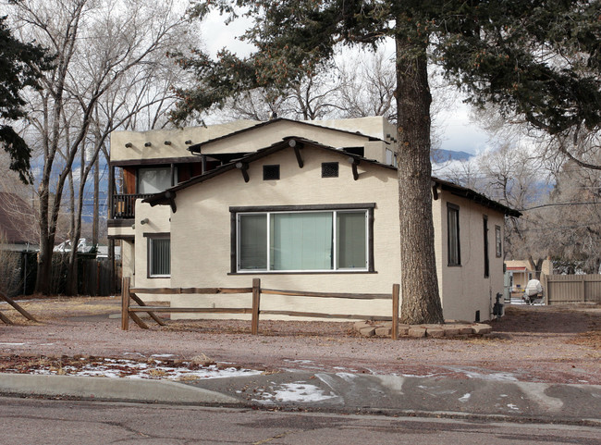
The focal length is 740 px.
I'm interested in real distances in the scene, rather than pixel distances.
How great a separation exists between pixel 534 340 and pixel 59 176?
3361 cm

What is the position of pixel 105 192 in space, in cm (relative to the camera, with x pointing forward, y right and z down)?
(7506, -1971, -300)

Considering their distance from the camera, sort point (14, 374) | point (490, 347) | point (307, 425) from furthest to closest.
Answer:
1. point (490, 347)
2. point (14, 374)
3. point (307, 425)

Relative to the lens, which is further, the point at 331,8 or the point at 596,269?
the point at 596,269

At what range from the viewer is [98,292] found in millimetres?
39656

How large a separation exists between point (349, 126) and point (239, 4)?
13.4 metres

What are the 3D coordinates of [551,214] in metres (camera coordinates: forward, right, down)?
(52.94, 17.93, -0.59)

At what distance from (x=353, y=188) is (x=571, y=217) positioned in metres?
35.0

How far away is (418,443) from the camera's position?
6.52 m

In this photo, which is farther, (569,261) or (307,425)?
(569,261)

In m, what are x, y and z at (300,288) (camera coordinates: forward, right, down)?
(18.67, 0.01, 1.65)

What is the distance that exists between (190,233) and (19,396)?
1104 cm

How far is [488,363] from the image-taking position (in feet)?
36.3

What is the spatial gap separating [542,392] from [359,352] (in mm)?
4037

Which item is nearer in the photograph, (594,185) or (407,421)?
(407,421)

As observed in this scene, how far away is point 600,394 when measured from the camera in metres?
8.58

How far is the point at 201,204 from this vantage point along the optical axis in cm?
1956

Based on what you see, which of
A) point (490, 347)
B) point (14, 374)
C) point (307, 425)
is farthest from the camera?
point (490, 347)

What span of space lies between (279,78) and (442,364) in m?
6.77

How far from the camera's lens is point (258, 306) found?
1491 cm

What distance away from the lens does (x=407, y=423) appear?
7527mm

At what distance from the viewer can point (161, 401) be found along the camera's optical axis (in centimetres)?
851

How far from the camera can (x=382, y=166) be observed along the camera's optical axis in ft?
59.4
